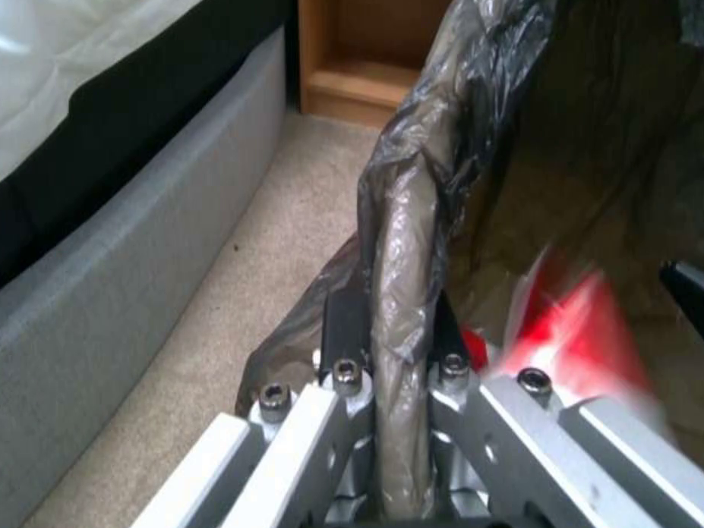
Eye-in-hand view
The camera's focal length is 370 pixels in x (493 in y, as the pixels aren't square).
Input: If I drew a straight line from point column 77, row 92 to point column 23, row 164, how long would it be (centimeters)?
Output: 8.1 centimetres
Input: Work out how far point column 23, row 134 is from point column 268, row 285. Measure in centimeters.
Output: 36.4 centimetres
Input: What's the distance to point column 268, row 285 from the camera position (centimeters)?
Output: 64.4 centimetres
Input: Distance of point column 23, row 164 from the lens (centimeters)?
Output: 38.5 centimetres
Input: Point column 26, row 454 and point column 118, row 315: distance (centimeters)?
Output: 14.6 centimetres
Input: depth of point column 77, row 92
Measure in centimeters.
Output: 41.4 centimetres
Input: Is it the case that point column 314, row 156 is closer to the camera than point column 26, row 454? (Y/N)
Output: N
